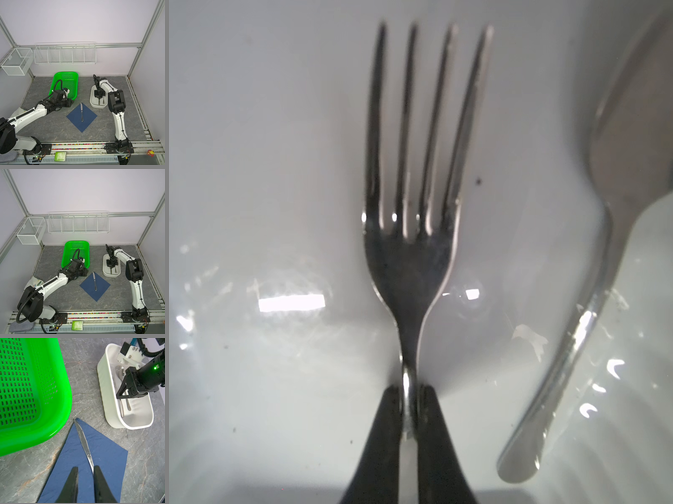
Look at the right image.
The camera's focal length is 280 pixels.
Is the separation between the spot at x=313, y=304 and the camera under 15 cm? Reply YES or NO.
YES.

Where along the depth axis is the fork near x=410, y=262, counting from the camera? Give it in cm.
Somewhere near 7.1 cm.

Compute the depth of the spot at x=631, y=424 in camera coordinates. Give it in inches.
About 3.9 in from the camera.

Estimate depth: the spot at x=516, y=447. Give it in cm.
Around 12.0 cm.

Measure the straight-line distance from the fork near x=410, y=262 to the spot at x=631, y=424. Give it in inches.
Around 3.7 in, point to point.

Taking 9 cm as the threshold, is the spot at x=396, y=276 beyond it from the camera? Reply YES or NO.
NO.

